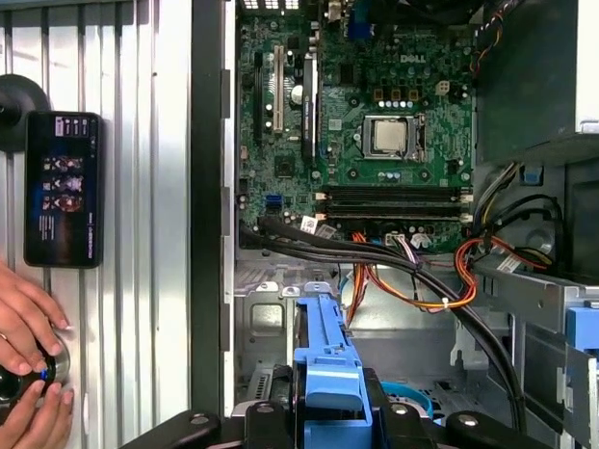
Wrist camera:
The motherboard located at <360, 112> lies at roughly 39.8 centimeters from the camera.
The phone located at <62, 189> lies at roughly 40.4 centimeters from the camera.
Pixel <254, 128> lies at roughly 39.5 centimeters from the camera.
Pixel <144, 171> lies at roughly 41.8 centimeters from the camera.
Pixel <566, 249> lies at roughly 39.6 centimeters from the camera.
